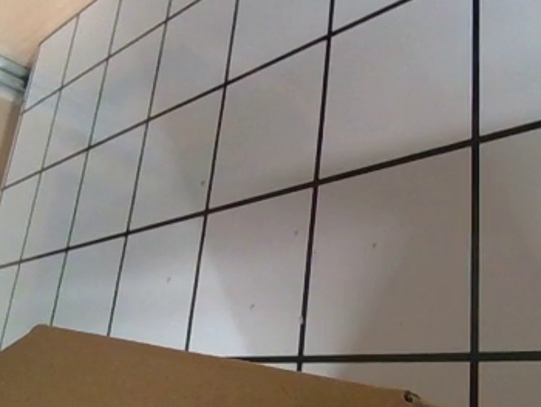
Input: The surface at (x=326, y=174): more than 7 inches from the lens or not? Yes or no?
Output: yes
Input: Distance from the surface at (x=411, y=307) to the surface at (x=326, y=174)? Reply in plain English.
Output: 4.0 inches
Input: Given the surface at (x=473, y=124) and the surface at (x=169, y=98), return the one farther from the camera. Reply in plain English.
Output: The more distant is the surface at (x=169, y=98).
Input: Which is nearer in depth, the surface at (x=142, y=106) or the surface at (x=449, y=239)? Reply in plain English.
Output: The closer one is the surface at (x=449, y=239).
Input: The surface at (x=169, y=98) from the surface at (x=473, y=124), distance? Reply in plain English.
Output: Around 11.4 inches.
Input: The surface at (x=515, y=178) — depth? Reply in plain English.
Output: The depth is 10.3 inches.
